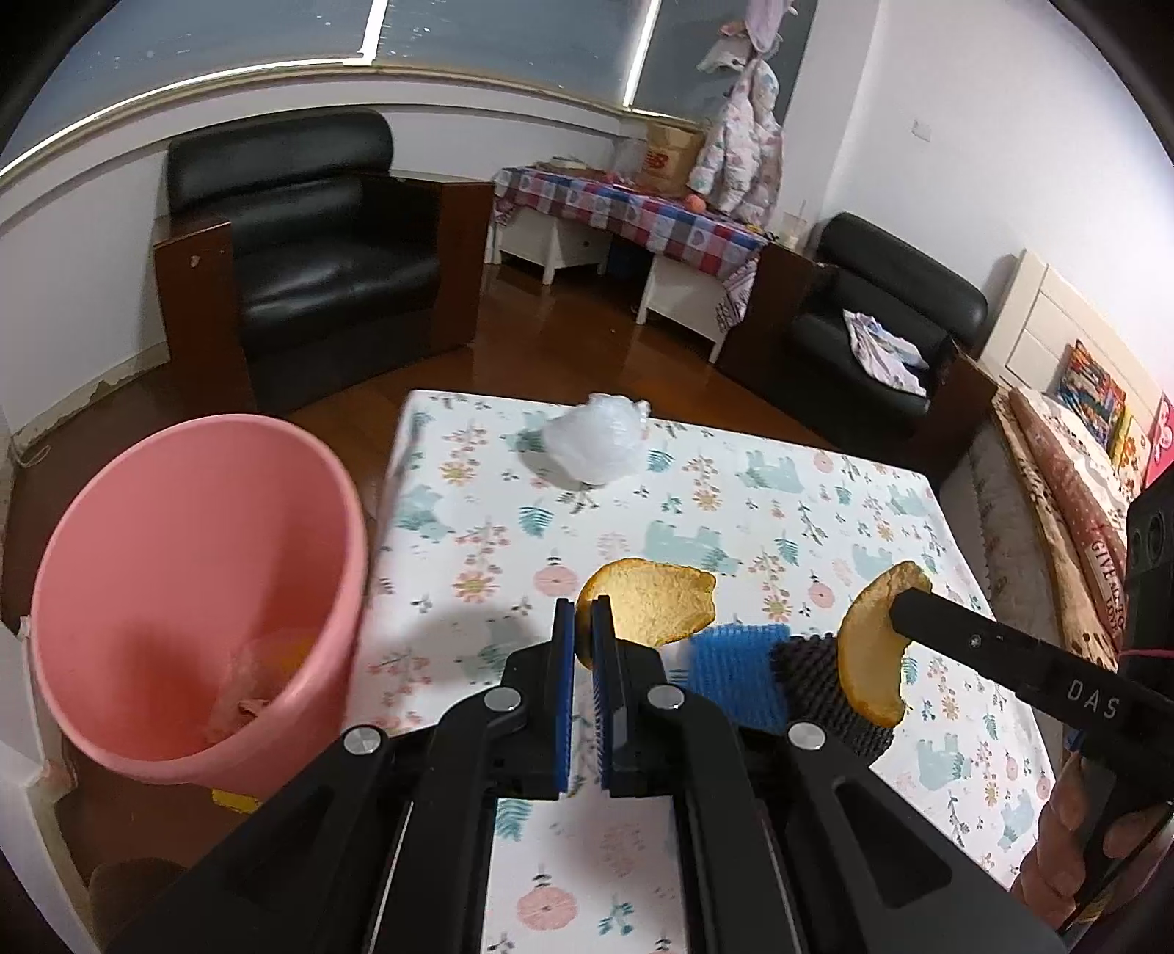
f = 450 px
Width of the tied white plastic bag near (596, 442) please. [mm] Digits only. 64
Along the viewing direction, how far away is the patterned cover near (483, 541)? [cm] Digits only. 24.9
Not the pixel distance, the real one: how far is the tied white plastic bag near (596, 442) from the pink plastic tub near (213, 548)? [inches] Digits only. 11.5
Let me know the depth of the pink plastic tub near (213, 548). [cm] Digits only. 25.1
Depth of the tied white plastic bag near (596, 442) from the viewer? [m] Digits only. 0.270
